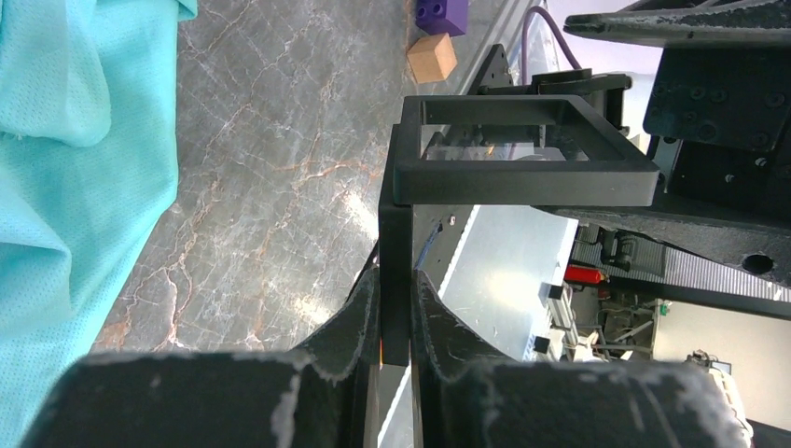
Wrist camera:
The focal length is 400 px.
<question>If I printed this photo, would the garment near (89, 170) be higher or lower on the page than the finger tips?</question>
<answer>Higher.</answer>
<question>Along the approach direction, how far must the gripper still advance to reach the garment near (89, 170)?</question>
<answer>~43mm.</answer>
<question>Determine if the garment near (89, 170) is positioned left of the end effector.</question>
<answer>Yes.</answer>
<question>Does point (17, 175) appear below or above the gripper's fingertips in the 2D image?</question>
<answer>Above.</answer>
